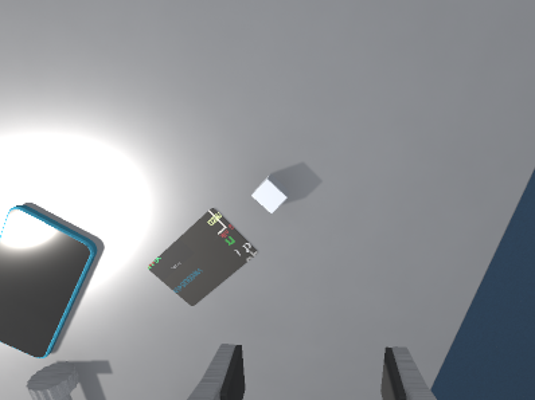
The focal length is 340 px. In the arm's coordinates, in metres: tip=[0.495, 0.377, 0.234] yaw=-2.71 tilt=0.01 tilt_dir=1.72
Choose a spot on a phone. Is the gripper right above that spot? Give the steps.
Phone: pixel (32, 281)
Where the gripper would land: (315, 219)
Offset right in the picture ≈ -0.246 m
Offset up in the picture ≈ -0.059 m
Picture right, in the arm's axes = (cos(yaw), sin(yaw)) = (cos(-2.71), sin(-2.71)) = (-0.908, -0.418)
Picture up, in the arm's axes = (-sin(yaw), cos(yaw)) = (0.418, -0.908)
Move = offset right · picture right + offset up · picture up = -0.246 · (-0.908, -0.418) + (-0.059) · (0.418, -0.908) = (0.199, 0.156) m
Target = tip + move = (0.495, 0.377) + (0.199, 0.156) = (0.694, 0.533) m
Length of the move = √(0.199² + 0.156²) = 0.253 m
Lined up (within 0.02 m)? 0.253 ≥ 0.02, so no
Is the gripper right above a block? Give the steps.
Block: pixel (270, 193)
Where the gripper would land: (315, 219)
Offset right in the picture ≈ -0.034 m
Offset up in the picture ≈ 0.026 m
Picture right, in the arm's axes = (cos(yaw), sin(yaw)) = (cos(-2.71), sin(-2.71)) = (-0.908, -0.418)
Picture up, in the arm's axes = (-sin(yaw), cos(yaw)) = (0.418, -0.908)
Move = offset right · picture right + offset up · picture up = -0.034 · (-0.908, -0.418) + 0.026 · (0.418, -0.908) = (0.042, -0.009) m
Target = tip + move = (0.495, 0.377) + (0.042, -0.009) = (0.537, 0.368) m
Length of the move = √(0.042² + (-0.009)²) = 0.043 m
Lined up (within 0.02 m)? 0.043 ≥ 0.02, so no
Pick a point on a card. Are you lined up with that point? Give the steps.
Card: pixel (202, 258)
Where the gripper would land: (315, 219)
Offset right in the picture ≈ -0.098 m
Offset up in the picture ≈ -0.038 m
Picture right, in the arm's axes = (cos(yaw), sin(yaw)) = (cos(-2.71), sin(-2.71)) = (-0.908, -0.418)
Picture up, in the arm's axes = (-sin(yaw), cos(yaw)) = (0.418, -0.908)
Move = offset right · picture right + offset up · picture up = -0.098 · (-0.908, -0.418) + (-0.038) · (0.418, -0.908) = (0.073, 0.075) m
Target = tip + move = (0.495, 0.377) + (0.073, 0.075) = (0.568, 0.452) m
Length of the move = √(0.073² + 0.075²) = 0.105 m
Lined up (within 0.02 m)? 0.105 ≥ 0.02, so no
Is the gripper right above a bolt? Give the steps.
Bolt: pixel (58, 391)
Where the gripper would land: (315, 219)
Offset right in the picture ≈ -0.236 m
Offset up in the picture ≈ -0.162 m
Picture right, in the arm's axes = (cos(yaw), sin(yaw)) = (cos(-2.71), sin(-2.71)) = (-0.908, -0.418)
Picture up, in the arm's axes = (-sin(yaw), cos(yaw)) = (0.418, -0.908)
Move = offset right · picture right + offset up · picture up = -0.236 · (-0.908, -0.418) + (-0.162) · (0.418, -0.908) = (0.147, 0.246) m
Target = tip + move = (0.495, 0.377) + (0.147, 0.246) = (0.642, 0.623) m
Length of the move = √(0.147² + 0.246²) = 0.287 m
Lined up (within 0.02 m)? 0.287 ≥ 0.02, so no
